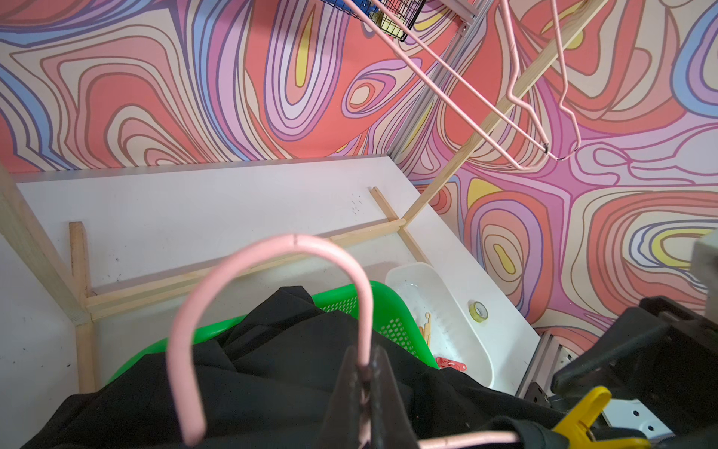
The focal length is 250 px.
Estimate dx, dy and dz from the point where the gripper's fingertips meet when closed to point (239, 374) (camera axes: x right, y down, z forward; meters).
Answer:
(-0.103, 0.072, 0.118)

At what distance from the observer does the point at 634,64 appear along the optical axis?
1.680 ft

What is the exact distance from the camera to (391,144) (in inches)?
37.72

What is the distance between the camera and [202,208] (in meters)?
0.476

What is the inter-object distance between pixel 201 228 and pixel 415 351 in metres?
0.417

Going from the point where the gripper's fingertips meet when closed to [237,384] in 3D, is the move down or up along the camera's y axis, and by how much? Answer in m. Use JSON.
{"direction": "down", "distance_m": 0.076}

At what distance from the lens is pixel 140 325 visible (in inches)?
12.92

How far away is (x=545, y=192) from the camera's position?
2.169ft

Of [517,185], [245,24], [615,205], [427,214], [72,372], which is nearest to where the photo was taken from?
[72,372]

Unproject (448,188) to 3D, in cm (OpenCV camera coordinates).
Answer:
(30.2, -10.4, 86.5)

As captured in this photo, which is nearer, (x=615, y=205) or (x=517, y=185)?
(x=615, y=205)

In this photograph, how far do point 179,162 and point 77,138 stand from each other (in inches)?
5.78

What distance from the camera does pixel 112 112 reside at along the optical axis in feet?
1.339

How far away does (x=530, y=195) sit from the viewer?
689mm

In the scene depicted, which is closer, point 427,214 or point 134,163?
point 134,163

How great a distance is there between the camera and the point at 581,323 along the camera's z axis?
0.660 meters

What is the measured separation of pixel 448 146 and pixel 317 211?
509 mm

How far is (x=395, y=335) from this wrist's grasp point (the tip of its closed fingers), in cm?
35.4

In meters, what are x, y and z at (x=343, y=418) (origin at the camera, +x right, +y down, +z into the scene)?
(-0.004, 0.046, 0.063)

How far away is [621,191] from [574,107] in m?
0.208

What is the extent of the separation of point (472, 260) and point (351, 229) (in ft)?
1.325

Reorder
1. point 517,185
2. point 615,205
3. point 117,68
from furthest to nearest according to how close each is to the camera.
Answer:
1. point 517,185
2. point 615,205
3. point 117,68

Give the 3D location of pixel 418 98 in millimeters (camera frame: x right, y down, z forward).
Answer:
(196, -390, 852)

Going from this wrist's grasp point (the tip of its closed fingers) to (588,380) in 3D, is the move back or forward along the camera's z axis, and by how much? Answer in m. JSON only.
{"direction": "forward", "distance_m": 0.077}

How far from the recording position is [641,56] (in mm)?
503

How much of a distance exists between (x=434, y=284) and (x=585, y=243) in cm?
40.3

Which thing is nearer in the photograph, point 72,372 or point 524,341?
point 72,372
